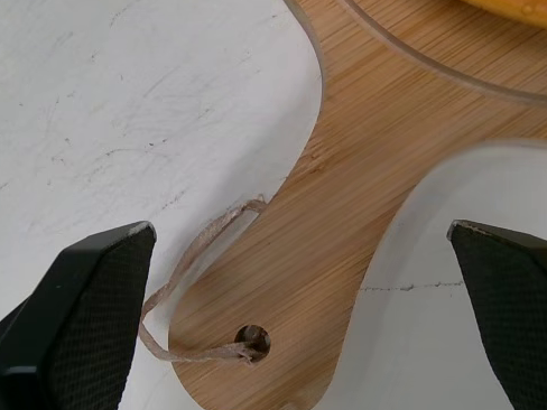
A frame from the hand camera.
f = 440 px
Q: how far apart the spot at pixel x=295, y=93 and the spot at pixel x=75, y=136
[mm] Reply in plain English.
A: From the spot at pixel x=295, y=93 to the spot at pixel x=75, y=136 it is 69 mm.
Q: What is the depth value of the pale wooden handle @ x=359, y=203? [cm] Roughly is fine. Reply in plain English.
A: The pale wooden handle @ x=359, y=203 lies at roughly 12 cm from the camera.
